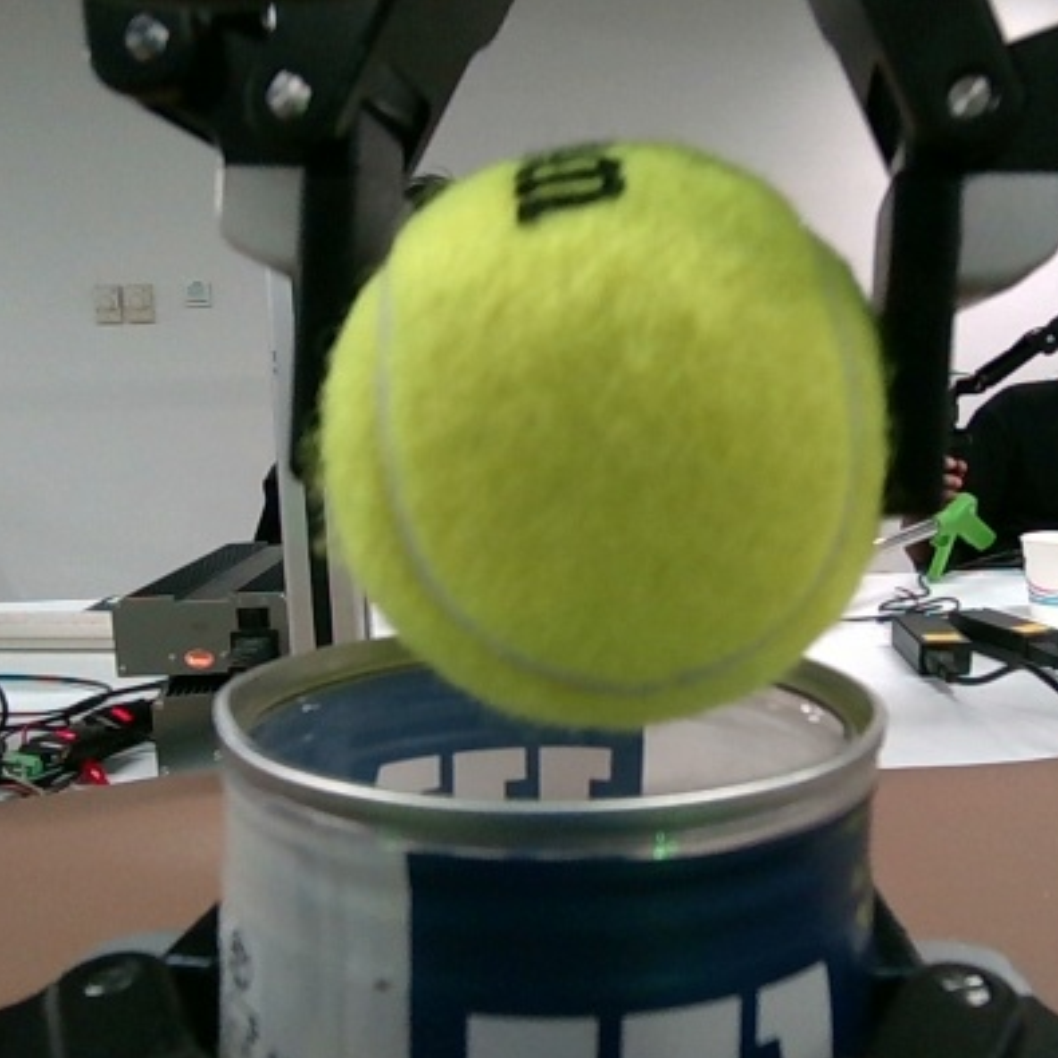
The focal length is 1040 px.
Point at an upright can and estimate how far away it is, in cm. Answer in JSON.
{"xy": [547, 941], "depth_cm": 8.7}
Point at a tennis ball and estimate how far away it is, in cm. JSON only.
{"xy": [606, 432], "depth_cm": 9.1}
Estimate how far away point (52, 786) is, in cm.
66.1
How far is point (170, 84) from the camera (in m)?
0.12
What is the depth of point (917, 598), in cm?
115.0
